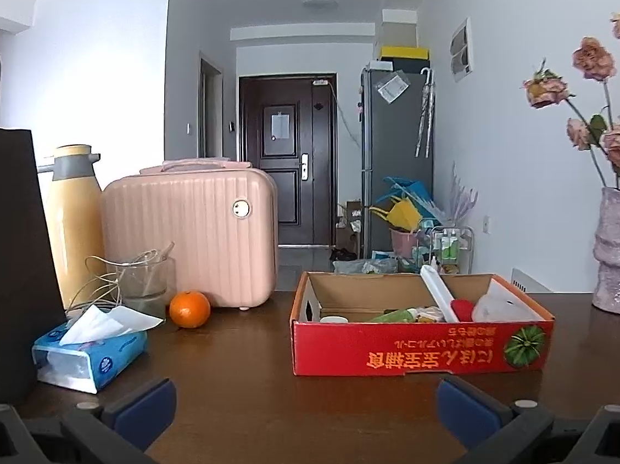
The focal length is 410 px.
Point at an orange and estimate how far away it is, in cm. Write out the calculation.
Position in the image: (189, 309)
Edge pixels: (168, 309), (211, 309)
Size in pixels = 211 − 168 = 43 px
Physical size ≈ 6.7 cm
Depth = focal length × physical size ÷ size in pixels = 410 × 6.7 ÷ 43 = 63.9 cm
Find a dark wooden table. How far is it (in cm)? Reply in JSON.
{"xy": [255, 353], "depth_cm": 54.4}
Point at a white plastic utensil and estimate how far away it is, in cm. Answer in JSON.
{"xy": [439, 293], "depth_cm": 59.2}
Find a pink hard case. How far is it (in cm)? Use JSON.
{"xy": [195, 235], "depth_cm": 65.3}
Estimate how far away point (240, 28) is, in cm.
411.7
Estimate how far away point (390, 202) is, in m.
2.999
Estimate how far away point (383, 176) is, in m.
3.128
